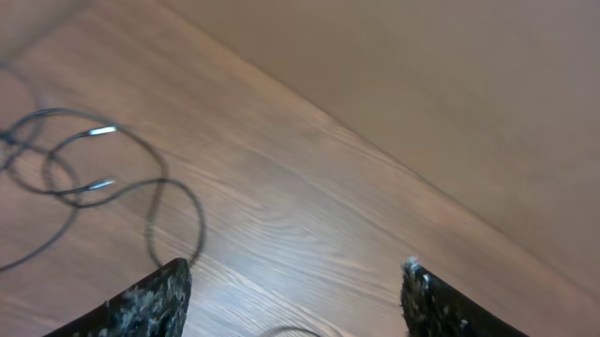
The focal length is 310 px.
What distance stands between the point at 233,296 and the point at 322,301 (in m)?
0.158

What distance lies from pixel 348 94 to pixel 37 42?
55.2cm

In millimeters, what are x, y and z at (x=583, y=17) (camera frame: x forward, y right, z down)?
(345, 322, -173)

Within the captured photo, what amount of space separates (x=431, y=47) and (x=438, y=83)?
0.069 meters

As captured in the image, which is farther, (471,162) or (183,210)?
(471,162)

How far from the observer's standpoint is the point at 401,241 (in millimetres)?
644

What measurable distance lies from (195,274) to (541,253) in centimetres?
81.7

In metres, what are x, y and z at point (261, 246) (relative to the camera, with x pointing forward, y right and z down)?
(0.537, -0.070, 0.137)

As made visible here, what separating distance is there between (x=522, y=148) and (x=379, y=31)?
0.324 metres

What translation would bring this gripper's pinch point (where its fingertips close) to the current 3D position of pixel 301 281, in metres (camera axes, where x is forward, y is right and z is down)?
(0.448, 0.002, 0.167)

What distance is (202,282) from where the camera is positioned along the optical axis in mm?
487

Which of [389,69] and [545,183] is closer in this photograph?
[389,69]

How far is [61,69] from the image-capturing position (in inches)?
20.11

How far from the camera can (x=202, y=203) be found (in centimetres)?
52.5

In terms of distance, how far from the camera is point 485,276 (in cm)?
69.4

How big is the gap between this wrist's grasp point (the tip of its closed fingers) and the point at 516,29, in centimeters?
45.2

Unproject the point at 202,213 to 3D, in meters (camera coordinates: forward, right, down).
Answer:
(0.518, -0.168, 0.076)

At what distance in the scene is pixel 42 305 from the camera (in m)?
0.409

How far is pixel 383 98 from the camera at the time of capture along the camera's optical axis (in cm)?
57.5

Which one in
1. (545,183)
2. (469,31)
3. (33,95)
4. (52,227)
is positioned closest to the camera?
(469,31)

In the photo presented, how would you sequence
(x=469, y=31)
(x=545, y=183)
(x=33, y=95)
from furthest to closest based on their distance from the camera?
(x=545, y=183), (x=33, y=95), (x=469, y=31)

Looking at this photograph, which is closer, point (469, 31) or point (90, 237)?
point (469, 31)

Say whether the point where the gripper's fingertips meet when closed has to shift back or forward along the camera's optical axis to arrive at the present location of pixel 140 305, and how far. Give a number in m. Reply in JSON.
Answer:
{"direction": "back", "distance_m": 0.028}

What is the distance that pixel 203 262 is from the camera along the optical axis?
49.6cm

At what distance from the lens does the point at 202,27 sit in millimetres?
629

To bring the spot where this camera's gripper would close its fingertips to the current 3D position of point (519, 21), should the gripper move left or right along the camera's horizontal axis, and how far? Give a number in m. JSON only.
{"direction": "right", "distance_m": 0.274}

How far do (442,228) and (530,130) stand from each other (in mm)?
289
